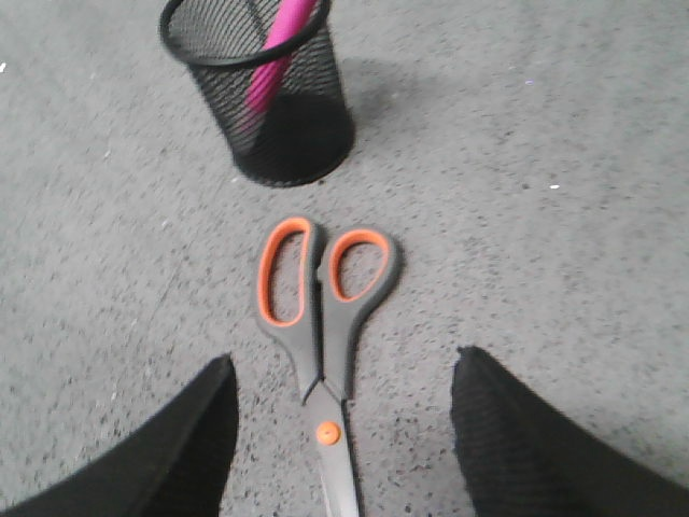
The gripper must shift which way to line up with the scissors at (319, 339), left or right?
left

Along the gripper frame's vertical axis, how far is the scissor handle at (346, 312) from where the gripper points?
down by 5.0 centimeters

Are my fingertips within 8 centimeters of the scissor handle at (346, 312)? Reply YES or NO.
NO

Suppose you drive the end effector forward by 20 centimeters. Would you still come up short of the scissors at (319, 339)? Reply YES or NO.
NO

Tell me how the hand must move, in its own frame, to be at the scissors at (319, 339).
left by 1.3 centimeters, then down by 6.1 centimeters, then forward by 12.6 centimeters

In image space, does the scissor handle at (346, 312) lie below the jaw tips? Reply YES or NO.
NO

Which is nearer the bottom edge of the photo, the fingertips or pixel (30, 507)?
pixel (30, 507)

